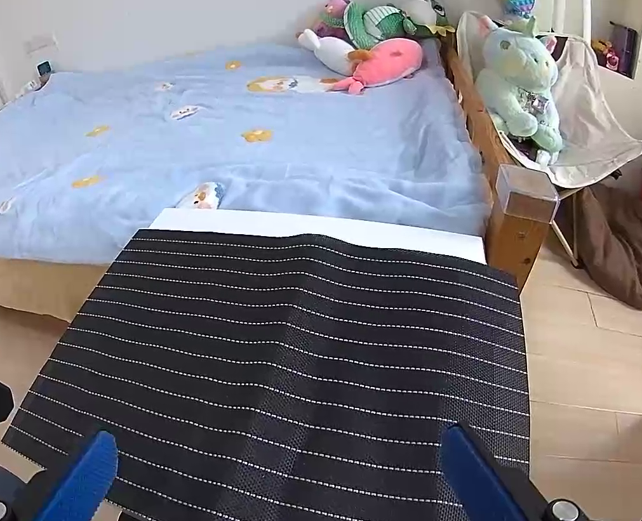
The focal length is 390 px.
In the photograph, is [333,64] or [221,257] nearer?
[221,257]

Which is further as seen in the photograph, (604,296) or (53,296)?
(604,296)

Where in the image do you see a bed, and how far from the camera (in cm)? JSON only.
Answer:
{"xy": [211, 144], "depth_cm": 78.5}

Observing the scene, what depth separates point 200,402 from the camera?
27.3 centimetres

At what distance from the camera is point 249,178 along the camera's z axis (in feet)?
2.044

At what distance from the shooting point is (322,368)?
0.294 meters

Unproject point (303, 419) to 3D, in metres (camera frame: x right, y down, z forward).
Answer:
(-0.011, 0.113, 0.262)

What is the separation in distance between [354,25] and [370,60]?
231mm

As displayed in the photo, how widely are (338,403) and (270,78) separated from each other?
1.110 meters

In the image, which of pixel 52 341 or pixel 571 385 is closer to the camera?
pixel 571 385

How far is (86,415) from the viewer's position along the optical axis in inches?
10.30

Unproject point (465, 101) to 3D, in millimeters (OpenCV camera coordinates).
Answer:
(322, -358, 773)

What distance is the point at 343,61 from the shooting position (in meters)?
1.099

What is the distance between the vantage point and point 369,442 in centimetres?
24.7

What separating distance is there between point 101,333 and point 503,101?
1.055 metres

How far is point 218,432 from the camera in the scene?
25.3 cm

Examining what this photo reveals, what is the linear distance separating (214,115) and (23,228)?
52.9 cm

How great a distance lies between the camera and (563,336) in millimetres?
878
